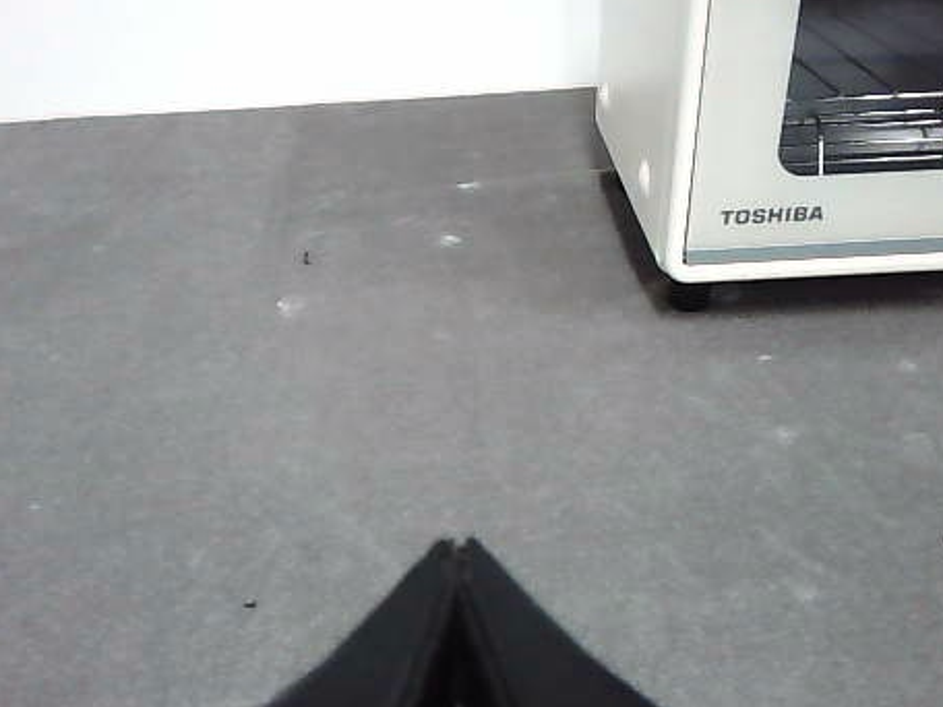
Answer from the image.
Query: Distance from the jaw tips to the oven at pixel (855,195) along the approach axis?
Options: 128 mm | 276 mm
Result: 276 mm
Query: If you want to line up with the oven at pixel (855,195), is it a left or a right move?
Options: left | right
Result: right
